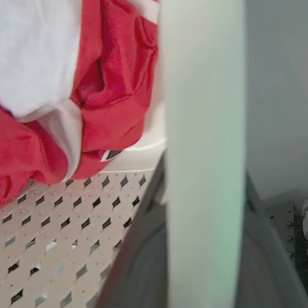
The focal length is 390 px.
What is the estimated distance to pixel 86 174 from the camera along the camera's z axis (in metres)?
0.24

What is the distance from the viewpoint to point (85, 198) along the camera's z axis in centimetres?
23.1

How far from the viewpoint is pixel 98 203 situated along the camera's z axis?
8.95 inches

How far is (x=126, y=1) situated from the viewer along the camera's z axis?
21.0 cm

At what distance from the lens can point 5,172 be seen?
0.757 feet

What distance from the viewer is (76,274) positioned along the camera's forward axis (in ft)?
0.64

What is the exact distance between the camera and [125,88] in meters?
0.21
